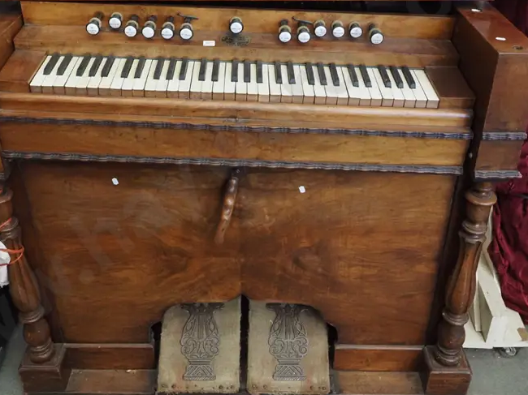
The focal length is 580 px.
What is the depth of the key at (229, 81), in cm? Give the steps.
Edges: (231, 61), (228, 99)
Physical size ≈ 8.4 cm
Size in the image = √((231 - 228)² + (99 - 61)²) = 38 px
Depth = focal length × physical size / size in the image = 580 × 8.4 / 38 = 128.2 cm
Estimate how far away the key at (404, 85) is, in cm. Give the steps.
Edges: (397, 68), (412, 107)
Physical size ≈ 9.3 cm
Size in the image = √((412 - 397)² + (107 - 68)²) = 42 px
Depth = focal length × physical size / size in the image = 580 × 9.3 / 42 = 128.4 cm
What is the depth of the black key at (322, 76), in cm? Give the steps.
Edges: (319, 63), (324, 86)
Physical size ≈ 5.2 cm
Size in the image = √((324 - 319)² + (86 - 63)²) = 24 px
Depth = focal length × physical size / size in the image = 580 × 5.2 / 24 = 125.7 cm
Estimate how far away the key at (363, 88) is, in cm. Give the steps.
Edges: (360, 65), (366, 105)
Physical size ≈ 8.7 cm
Size in the image = √((366 - 360)² + (105 - 65)²) = 40 px
Depth = focal length × physical size / size in the image = 580 × 8.7 / 40 = 126.2 cm
